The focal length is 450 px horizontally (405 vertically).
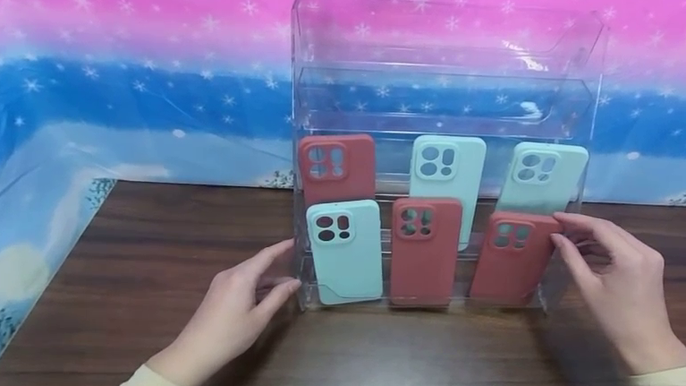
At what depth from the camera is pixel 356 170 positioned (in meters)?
0.460

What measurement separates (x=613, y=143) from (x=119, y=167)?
27.79 inches

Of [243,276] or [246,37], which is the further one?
[246,37]

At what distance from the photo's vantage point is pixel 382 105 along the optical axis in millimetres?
563

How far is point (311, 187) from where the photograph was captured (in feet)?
1.547

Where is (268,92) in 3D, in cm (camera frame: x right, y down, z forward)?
(-8.9, -13.6, 55.8)

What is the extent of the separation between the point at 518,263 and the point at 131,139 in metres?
0.532

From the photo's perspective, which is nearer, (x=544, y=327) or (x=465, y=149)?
(x=465, y=149)

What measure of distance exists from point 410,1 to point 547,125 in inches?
10.33

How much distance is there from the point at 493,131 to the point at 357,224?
255 mm

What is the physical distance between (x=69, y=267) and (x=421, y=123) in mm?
487

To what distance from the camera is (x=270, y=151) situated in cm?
63.8

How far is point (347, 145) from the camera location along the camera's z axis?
1.468 feet

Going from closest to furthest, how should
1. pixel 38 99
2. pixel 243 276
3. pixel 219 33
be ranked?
pixel 243 276
pixel 219 33
pixel 38 99

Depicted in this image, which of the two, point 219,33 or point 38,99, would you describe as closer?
point 219,33

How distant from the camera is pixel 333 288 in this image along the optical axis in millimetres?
530

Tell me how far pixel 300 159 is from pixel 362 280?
0.179m

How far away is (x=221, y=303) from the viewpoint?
431 millimetres

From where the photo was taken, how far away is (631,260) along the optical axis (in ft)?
1.192

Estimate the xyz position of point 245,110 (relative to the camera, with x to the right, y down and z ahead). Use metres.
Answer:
(-0.122, -0.116, 0.586)

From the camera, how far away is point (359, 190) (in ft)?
1.550

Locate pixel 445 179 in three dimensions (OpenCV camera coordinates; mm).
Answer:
(109, -16, 466)

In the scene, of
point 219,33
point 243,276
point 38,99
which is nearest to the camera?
point 243,276
